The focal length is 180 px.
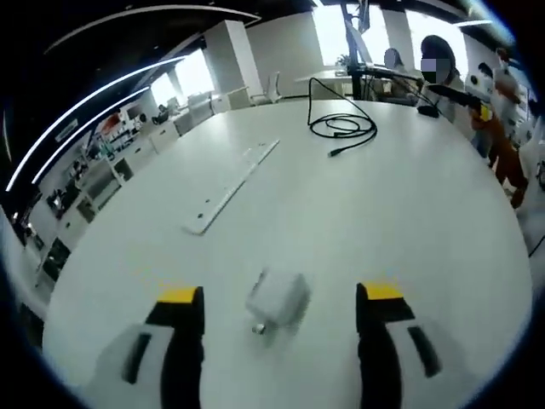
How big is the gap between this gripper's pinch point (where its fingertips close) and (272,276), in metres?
0.020

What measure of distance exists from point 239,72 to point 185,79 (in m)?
2.810

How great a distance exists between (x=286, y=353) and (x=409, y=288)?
13.4 cm

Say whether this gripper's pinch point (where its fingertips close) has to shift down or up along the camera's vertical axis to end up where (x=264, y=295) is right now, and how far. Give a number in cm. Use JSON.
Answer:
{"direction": "down", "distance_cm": 2.2}

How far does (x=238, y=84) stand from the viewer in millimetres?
3567

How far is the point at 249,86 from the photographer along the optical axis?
3656 millimetres

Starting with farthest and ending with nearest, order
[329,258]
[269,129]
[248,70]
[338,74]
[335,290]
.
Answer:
[248,70]
[338,74]
[269,129]
[329,258]
[335,290]

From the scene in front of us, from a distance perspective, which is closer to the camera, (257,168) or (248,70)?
(257,168)

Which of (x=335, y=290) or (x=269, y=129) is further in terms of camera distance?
(x=269, y=129)

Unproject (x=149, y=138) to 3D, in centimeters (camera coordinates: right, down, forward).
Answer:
(-152.7, -79.2, 166.3)

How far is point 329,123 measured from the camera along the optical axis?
1.491 ft

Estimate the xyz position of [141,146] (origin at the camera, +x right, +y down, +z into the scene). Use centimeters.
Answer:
(-157.3, -66.9, 159.0)

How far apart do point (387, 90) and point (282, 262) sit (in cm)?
270.3

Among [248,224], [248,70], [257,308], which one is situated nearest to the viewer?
[257,308]

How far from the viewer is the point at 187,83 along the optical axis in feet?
14.875

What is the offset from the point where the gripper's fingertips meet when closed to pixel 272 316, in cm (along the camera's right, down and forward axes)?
(0.0, 3.5, -0.7)

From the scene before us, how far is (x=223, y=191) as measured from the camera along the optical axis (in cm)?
31.4

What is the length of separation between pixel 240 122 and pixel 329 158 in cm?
48.2

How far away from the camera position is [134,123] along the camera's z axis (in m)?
3.482

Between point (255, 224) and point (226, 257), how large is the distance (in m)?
0.060

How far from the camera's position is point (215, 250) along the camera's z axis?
22.0 centimetres

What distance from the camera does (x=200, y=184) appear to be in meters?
0.353

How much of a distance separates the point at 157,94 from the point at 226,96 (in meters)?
4.520

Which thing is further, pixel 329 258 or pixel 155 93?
pixel 155 93

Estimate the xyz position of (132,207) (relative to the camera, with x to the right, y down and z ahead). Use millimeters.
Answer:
(-393, 9, 375)

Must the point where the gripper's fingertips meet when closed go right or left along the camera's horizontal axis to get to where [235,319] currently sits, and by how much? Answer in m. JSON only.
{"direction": "left", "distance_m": 0.038}

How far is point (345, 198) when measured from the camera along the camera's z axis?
9.39 inches
